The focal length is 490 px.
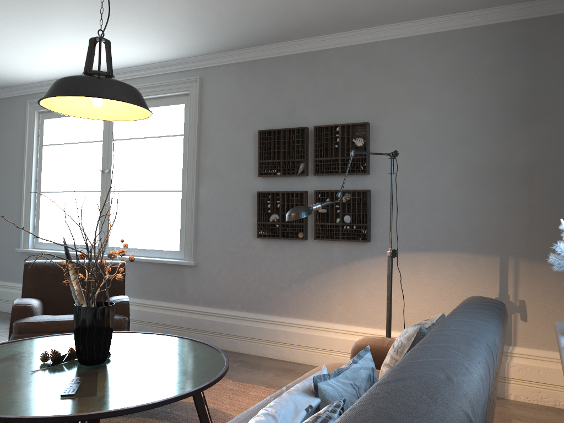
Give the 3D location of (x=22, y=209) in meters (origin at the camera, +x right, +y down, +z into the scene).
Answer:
(-3.11, 0.01, 5.84)

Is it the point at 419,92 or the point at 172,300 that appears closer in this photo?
the point at 419,92

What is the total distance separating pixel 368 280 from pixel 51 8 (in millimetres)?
3217

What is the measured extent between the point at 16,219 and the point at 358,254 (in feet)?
14.3

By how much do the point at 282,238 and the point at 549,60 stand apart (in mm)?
2384

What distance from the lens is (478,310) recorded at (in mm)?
1993

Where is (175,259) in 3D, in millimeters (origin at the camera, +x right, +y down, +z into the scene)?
(-1062, 506, 4868)

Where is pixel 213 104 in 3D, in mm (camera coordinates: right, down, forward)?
(-655, -992, 4663)

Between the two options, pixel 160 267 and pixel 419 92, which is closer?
pixel 419 92

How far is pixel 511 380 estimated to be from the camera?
335cm

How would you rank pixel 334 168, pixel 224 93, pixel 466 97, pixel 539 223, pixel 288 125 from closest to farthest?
pixel 539 223, pixel 466 97, pixel 334 168, pixel 288 125, pixel 224 93

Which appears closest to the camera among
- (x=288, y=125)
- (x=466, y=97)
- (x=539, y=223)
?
(x=539, y=223)

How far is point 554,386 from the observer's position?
3232 millimetres

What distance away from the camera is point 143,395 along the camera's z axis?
1.85 m

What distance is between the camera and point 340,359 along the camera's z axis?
3923 millimetres

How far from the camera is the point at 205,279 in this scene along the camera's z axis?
4.62 metres

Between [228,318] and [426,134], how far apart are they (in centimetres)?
235

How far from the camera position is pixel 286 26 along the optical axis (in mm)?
3905

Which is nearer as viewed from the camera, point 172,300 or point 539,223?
point 539,223

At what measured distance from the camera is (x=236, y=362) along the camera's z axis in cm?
404

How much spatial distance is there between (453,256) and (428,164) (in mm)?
717

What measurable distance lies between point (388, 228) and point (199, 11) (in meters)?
2.20

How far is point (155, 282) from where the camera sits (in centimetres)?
490
